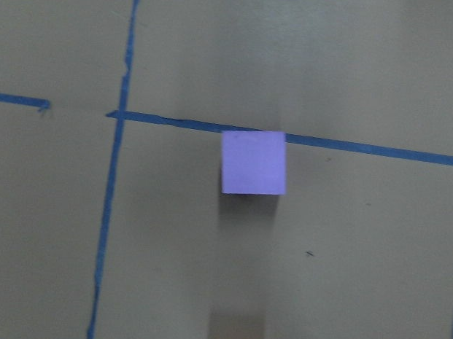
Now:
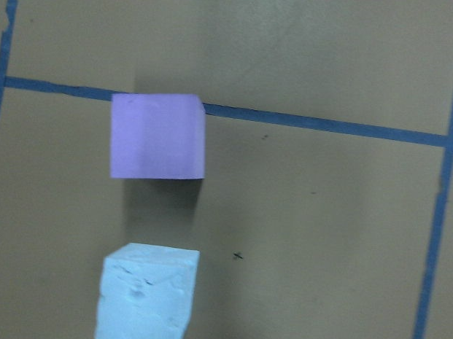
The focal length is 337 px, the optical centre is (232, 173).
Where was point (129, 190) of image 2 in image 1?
[222, 201]
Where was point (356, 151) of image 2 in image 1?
[404, 170]
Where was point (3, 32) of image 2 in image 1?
[123, 76]
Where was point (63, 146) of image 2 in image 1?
[170, 166]
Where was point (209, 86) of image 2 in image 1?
[285, 118]
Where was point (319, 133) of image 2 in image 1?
[374, 155]
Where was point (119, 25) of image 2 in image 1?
[214, 71]
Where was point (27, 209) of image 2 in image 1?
[142, 215]
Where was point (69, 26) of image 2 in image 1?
[175, 72]
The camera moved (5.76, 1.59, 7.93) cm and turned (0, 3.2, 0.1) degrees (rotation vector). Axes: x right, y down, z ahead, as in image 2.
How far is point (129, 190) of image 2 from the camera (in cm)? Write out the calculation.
In image 1: (222, 201)
Lens distortion: small
Corrected for the turn = (222, 201) rotated by (0, -3.2, -0.1) degrees = (203, 201)
Parallax in x = 203 - 129 = 74 px
Pixels from centre = 203 - 232 = -29 px
Depth = (focal length * move right - pixels from centre * move ahead) / parallax = (337 * 5.76 - (-29) * 7.93) / 74 = (1941.12 - (-229.97)) / 74 = 2171.09 / 74 = 29.3 cm
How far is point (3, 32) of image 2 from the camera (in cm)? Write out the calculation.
In image 1: (123, 76)
Lens distortion: small
Corrected for the turn = (123, 76) rotated by (0, -3.2, -0.1) degrees = (102, 74)
Parallax in x = 102 - 3 = 99 px
Pixels from centre = 102 - 232 = -130 px
Depth = (focal length * move right - pixels from centre * move ahead) / parallax = (337 * 5.76 - (-130) * 7.93) / 99 = (1941.12 - (-1030.9)) / 99 = 2972.02 / 99 = 30.0 cm
